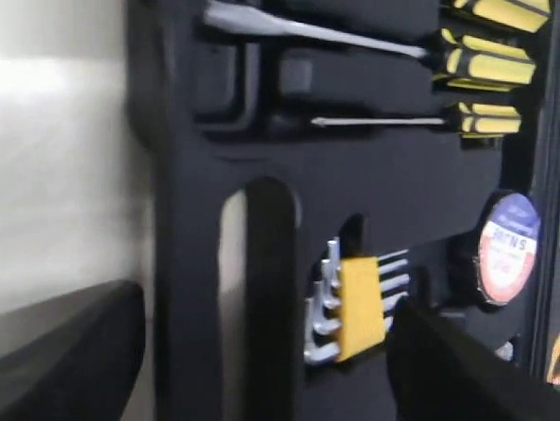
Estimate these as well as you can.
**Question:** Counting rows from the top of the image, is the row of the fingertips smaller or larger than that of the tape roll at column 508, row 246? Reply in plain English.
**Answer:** The row number is larger for the fingertips.

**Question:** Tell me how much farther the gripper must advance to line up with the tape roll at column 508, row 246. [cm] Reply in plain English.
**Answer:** Projected onto the approach axis, the distance from the fingertips to the tape roll at column 508, row 246 comes to 8.9 cm.

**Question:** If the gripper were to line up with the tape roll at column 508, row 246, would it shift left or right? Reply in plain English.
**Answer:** To center on the tape roll at column 508, row 246, the arm must translate right.

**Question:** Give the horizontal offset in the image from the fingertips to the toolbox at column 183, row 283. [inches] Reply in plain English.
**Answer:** The off-center distance of the toolbox at column 183, row 283 from the gripper centerline is 0.7 in left.

